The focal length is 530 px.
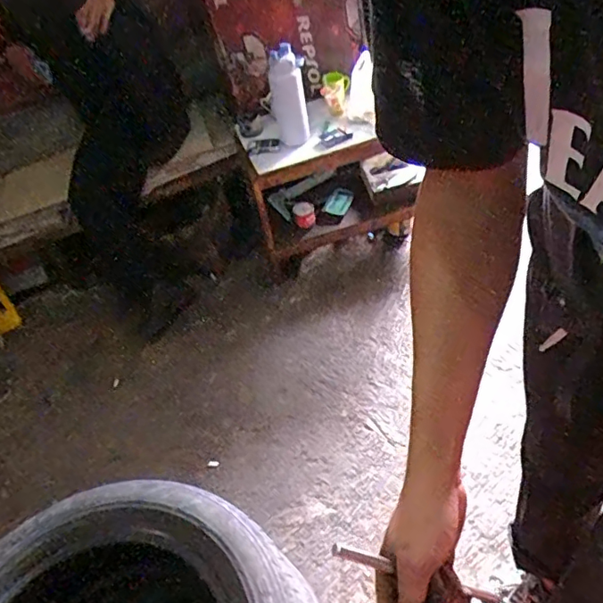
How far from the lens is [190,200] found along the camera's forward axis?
1.58m

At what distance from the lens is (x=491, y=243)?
468mm

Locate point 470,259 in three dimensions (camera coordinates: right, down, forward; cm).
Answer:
(15.0, -3.8, 47.4)

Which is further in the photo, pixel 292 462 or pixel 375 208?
pixel 375 208

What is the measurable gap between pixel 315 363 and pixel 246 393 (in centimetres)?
21.8

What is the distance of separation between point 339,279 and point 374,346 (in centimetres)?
26.7

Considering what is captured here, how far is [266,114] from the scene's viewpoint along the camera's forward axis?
1545 mm

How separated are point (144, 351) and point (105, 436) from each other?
0.28 metres

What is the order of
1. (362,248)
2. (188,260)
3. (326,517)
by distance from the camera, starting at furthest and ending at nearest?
(362,248) > (188,260) > (326,517)

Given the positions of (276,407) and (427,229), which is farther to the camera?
(276,407)

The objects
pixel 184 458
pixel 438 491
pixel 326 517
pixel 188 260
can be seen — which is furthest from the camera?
pixel 188 260

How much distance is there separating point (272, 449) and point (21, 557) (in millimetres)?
728

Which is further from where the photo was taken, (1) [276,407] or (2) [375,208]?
(2) [375,208]

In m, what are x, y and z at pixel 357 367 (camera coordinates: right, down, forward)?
(0.162, 0.191, 1.552)

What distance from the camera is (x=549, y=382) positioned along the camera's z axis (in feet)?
2.43

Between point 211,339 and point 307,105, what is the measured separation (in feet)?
2.45

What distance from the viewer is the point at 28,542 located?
2.573 ft

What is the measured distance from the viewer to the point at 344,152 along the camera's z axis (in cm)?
171.4

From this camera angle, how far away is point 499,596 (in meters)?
1.07

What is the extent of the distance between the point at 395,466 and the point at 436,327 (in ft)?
3.12

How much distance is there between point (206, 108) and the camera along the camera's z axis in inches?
63.41

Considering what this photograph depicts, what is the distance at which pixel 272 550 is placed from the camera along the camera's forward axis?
0.75m

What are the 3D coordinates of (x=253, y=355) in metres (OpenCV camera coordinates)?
(-0.143, 0.161, 1.595)
